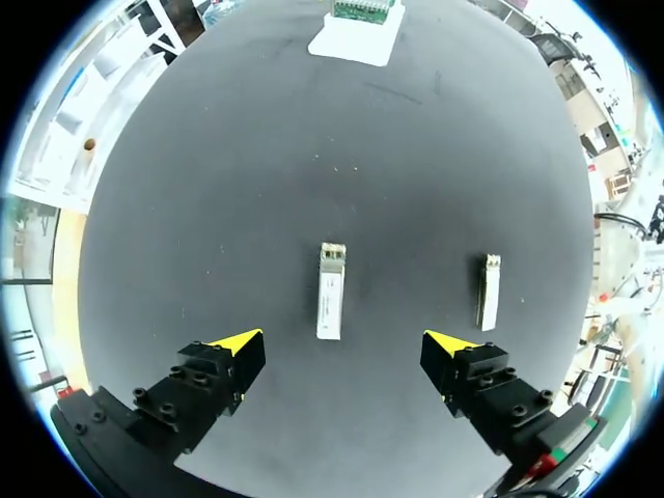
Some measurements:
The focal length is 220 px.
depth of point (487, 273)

around 13 cm

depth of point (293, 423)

around 12 cm

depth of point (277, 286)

around 13 cm

